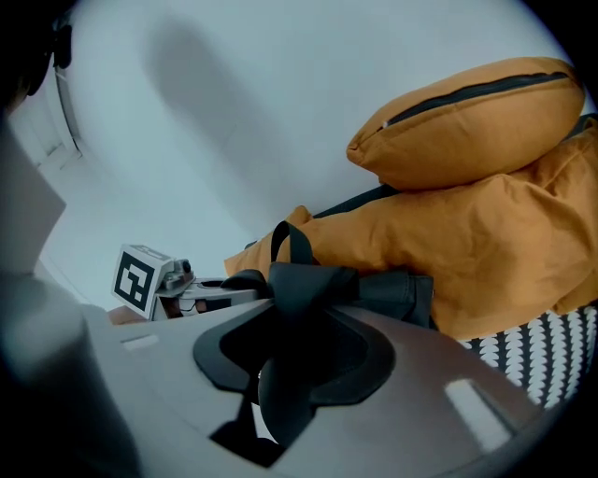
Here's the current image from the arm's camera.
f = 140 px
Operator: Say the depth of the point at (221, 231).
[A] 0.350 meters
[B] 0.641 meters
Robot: [B] 0.641 meters
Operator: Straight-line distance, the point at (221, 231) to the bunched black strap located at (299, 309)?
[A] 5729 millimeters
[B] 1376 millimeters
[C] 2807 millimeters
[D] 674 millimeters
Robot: [D] 674 millimeters
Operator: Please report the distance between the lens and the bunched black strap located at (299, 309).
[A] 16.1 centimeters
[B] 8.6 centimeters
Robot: [B] 8.6 centimeters
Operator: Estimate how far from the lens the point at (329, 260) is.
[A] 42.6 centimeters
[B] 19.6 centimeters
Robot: [B] 19.6 centimeters
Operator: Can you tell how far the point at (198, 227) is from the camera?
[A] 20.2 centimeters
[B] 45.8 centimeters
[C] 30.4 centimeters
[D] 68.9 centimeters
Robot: [D] 68.9 centimeters
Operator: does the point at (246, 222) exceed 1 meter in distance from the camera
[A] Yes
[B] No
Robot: [B] No
